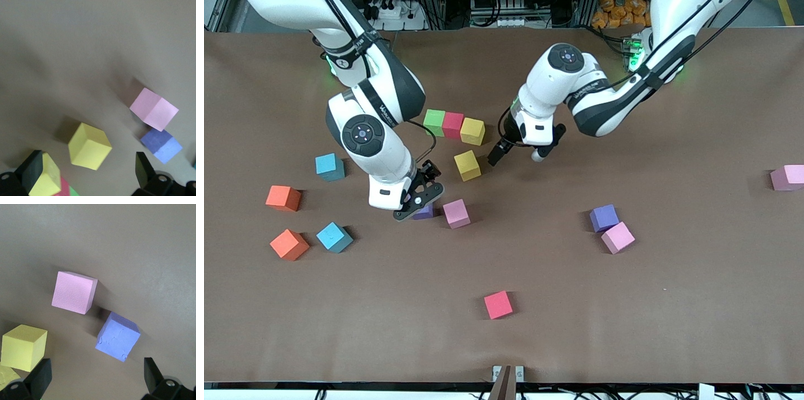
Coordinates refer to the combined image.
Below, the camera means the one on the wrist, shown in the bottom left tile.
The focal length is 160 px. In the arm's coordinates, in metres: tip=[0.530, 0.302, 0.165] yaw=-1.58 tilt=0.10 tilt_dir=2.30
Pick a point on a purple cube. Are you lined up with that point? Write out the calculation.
Purple cube: at (117, 337)
Going straight down, the gripper lands at: (106, 323)
Error right in the picture ≈ 0.020 m
Error up in the picture ≈ -0.021 m
Picture right, in the arm's axes = (cos(yaw), sin(yaw)) = (cos(-1.58), sin(-1.58)) = (-0.009, -1.000)
Picture up, in the arm's axes = (-sin(yaw), cos(yaw)) = (1.000, -0.009)
Move = error right · picture right + error up · picture up = 0.020 · (-0.009, -1.000) + (-0.021) · (1.000, -0.009) = (-0.021, -0.020) m
New position = tip + move = (0.530, 0.302) + (-0.021, -0.020) = (0.509, 0.282) m
Length of the move = √((-0.021)² + (-0.020)²) = 0.029 m
Lined up (within 0.02 m)? 0.029 ≥ 0.02, so no
